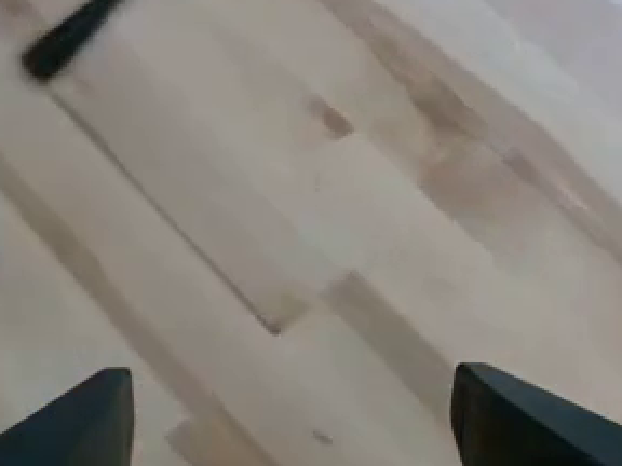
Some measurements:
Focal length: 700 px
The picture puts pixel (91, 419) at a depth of 8.2 centimetres.
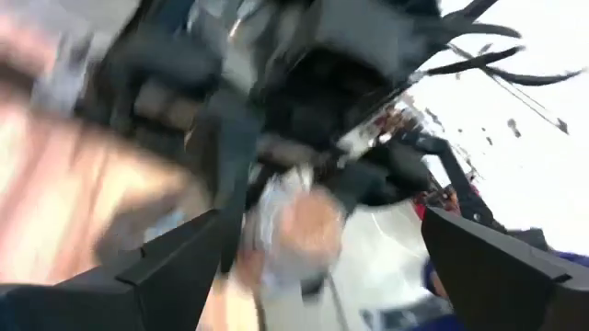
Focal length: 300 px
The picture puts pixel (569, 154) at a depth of 305.9 centimetres.
